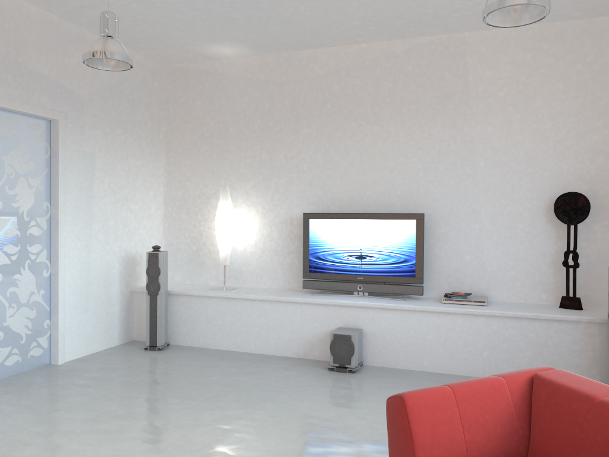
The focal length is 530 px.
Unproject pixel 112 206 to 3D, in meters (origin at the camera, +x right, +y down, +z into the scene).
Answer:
(-2.21, -0.25, 6.06)

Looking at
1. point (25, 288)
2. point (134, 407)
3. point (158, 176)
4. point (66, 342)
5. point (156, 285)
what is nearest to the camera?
point (134, 407)

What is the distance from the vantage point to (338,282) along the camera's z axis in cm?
590

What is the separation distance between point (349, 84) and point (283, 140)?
102 centimetres

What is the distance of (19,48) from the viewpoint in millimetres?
4874

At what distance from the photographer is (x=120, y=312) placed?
622 centimetres

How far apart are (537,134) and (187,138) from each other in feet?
13.7

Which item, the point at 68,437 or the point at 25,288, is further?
the point at 25,288

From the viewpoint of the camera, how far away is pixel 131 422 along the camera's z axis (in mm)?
3835

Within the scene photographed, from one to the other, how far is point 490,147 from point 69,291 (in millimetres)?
4647

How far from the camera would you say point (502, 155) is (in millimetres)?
5501

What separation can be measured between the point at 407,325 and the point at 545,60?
3.02 m

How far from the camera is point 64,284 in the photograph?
5390mm

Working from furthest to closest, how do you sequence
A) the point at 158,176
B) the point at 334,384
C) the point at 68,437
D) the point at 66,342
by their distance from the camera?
the point at 158,176, the point at 66,342, the point at 334,384, the point at 68,437

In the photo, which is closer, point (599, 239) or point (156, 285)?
point (599, 239)

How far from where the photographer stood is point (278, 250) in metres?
6.41

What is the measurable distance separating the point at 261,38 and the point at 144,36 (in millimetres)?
1289

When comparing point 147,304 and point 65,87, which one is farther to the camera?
point 147,304

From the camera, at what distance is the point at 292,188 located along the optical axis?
633 centimetres

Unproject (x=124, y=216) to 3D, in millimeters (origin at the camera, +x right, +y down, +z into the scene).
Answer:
(-2136, -145, 6261)

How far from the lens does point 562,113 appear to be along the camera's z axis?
5.30 metres

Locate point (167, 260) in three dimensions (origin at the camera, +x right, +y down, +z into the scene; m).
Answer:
(-1.60, 0.37, 6.14)

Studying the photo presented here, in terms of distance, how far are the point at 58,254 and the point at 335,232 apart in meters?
2.90
